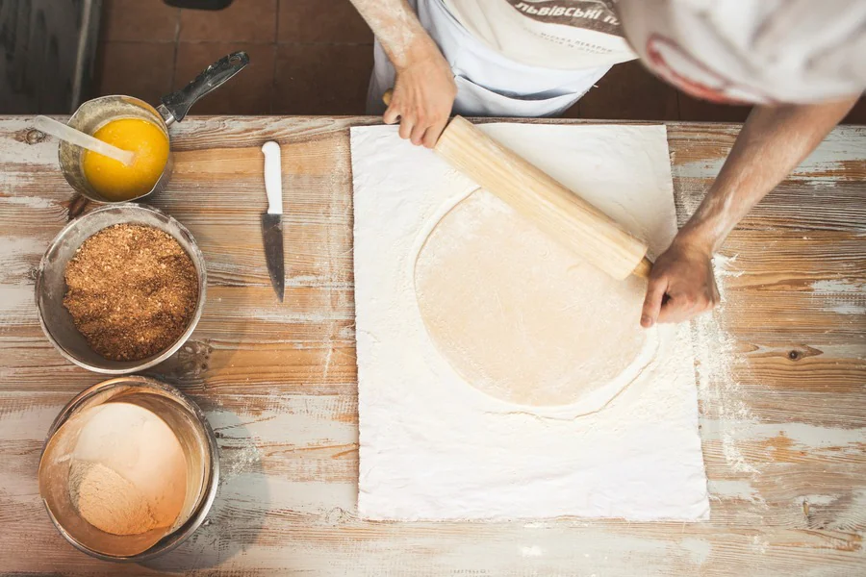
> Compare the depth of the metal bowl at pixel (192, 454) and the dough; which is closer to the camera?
The metal bowl
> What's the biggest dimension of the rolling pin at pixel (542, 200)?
Approximately 47.8 cm
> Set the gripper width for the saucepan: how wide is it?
Approximately 12.8 cm
